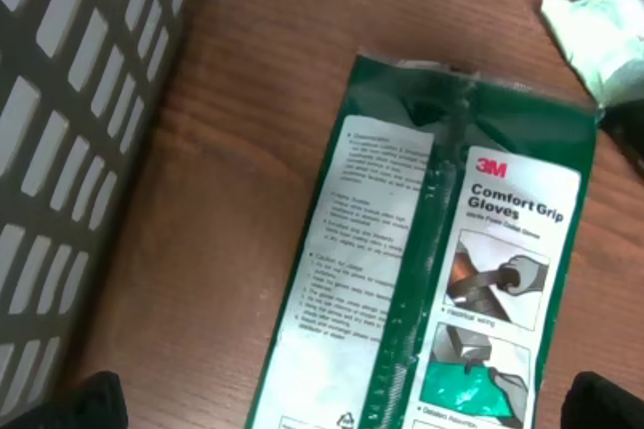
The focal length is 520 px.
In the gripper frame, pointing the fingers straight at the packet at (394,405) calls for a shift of 3 centimeters right and 12 centimeters down.
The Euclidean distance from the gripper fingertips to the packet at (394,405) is 16 centimeters.
